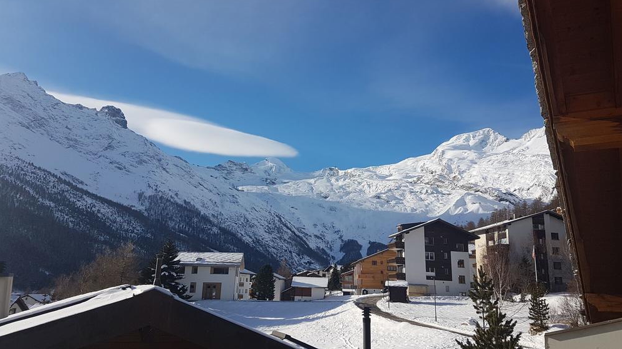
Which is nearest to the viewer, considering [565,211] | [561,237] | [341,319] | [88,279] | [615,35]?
[615,35]

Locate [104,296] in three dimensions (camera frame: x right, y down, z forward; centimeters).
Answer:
(-281, 167, 586)

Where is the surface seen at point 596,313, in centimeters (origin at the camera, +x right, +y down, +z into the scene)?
(329, 160, 498)

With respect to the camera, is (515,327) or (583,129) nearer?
(583,129)

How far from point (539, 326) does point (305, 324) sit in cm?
1921

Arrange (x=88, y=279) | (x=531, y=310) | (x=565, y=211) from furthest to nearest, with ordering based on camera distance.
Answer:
(x=88, y=279)
(x=531, y=310)
(x=565, y=211)

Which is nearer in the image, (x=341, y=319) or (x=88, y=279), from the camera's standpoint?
(x=341, y=319)

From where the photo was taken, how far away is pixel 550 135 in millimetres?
3496

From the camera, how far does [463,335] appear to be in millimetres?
27551

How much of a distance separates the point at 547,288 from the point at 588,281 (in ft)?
176

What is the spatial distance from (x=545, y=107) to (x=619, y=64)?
551 millimetres

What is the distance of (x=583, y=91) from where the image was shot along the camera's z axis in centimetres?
308

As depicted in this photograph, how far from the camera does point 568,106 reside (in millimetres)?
3159

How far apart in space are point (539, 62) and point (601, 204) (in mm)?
1723

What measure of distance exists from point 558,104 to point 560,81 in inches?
7.8

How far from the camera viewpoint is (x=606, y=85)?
9.83 feet

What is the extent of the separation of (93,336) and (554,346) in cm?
464

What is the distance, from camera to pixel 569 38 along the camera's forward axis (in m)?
2.80

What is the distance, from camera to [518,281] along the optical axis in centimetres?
5005

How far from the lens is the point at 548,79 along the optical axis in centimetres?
302

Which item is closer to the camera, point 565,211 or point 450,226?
point 565,211

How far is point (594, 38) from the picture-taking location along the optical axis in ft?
9.09

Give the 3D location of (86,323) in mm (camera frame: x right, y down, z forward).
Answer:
(-2535, 1688, 4849)
